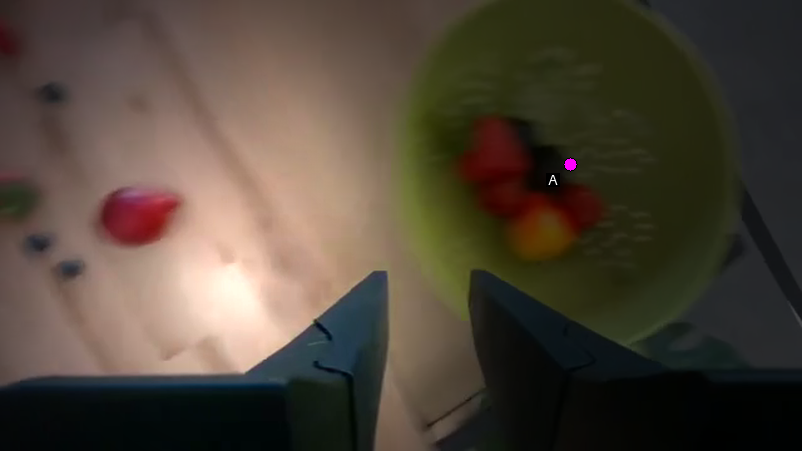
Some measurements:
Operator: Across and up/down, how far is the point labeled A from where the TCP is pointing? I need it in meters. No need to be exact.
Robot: Go 0.08 metres to the right and 0.01 metres up.
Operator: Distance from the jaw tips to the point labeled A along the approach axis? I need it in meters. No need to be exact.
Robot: I'd say 0.13 metres.
